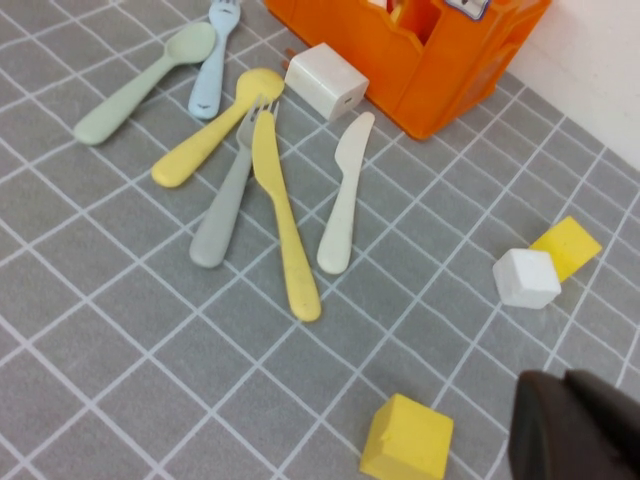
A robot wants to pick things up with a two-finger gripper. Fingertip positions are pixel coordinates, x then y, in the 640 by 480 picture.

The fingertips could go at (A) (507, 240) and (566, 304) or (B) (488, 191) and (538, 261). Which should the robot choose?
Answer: A

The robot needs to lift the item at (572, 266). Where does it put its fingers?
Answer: [[511, 242], [561, 301]]

